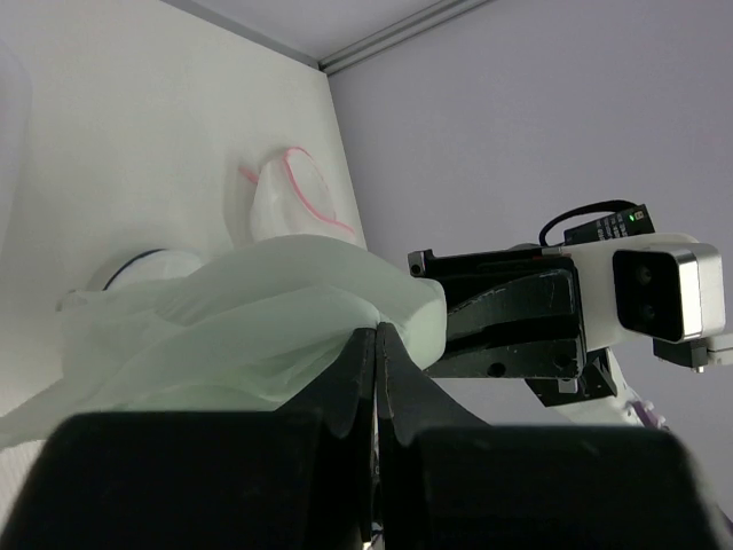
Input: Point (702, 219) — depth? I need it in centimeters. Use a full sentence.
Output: The distance between the lens and point (702, 219) is 71 cm.
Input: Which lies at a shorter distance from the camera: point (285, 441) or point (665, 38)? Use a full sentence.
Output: Comparing how far point (285, 441) and point (665, 38) are from the camera, the nearer is point (285, 441).
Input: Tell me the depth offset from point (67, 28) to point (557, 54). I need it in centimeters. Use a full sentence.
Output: Point (557, 54) is more remote from the camera than point (67, 28) by 31 cm.
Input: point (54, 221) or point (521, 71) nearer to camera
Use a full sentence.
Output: In the comparison between point (54, 221) and point (521, 71), the closer to the camera is point (54, 221).
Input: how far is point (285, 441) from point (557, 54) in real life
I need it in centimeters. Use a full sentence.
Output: As the crow flies, point (557, 54) to point (285, 441) is 89 cm.
